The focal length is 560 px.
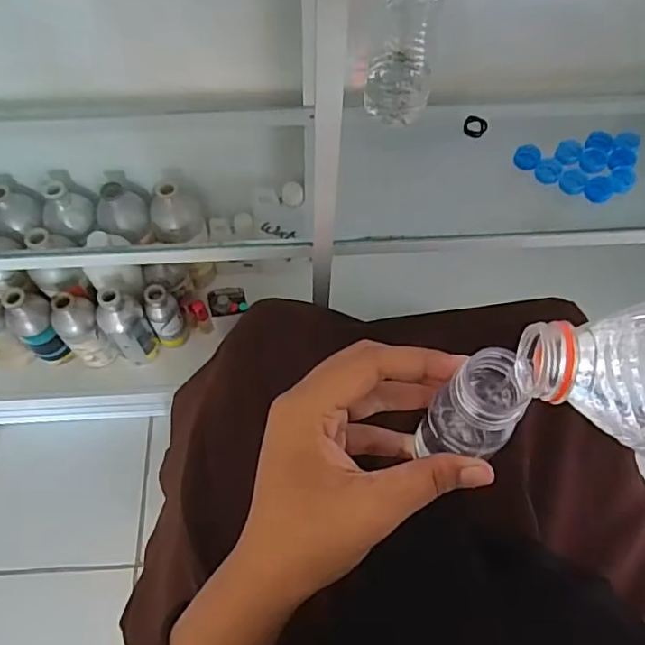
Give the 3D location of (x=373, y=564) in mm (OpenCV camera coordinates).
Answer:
(34, 158, 367)

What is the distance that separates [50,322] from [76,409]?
0.781 feet

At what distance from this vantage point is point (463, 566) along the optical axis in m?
0.369

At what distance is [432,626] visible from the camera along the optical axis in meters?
0.355

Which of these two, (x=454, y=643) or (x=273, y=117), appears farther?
(x=273, y=117)

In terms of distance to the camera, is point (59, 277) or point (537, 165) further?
point (59, 277)

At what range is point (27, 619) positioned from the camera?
967mm

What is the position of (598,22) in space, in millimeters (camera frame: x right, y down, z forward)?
(381, -415, 779)

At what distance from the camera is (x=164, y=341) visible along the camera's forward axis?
3.309 ft

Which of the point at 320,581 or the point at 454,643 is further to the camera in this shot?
the point at 454,643

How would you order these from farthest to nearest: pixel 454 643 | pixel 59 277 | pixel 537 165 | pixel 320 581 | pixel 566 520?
1. pixel 59 277
2. pixel 537 165
3. pixel 566 520
4. pixel 454 643
5. pixel 320 581

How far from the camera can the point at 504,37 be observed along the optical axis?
0.814 metres

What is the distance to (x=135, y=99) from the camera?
890 mm

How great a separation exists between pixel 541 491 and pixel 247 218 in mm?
696

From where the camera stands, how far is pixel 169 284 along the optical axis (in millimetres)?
905

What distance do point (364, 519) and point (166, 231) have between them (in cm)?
76.1

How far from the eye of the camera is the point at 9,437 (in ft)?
3.432

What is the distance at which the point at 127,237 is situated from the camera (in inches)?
36.29

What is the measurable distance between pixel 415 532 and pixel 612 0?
77.1 centimetres

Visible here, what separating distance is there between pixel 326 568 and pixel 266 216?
756mm

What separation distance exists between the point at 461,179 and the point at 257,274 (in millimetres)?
412

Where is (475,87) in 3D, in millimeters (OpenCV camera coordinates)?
(235, -359, 862)

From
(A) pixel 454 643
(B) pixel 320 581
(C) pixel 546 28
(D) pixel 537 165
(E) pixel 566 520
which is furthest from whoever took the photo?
(C) pixel 546 28
